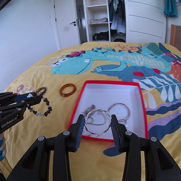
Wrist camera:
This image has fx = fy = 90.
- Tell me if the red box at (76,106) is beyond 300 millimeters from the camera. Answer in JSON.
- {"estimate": false}
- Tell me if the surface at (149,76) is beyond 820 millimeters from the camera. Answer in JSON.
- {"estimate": false}
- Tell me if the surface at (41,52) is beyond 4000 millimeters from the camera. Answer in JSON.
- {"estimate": false}
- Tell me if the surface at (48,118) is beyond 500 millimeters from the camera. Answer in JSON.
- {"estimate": false}
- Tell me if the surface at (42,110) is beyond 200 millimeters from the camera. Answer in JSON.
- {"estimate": true}
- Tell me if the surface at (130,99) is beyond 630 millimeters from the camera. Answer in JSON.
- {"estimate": false}
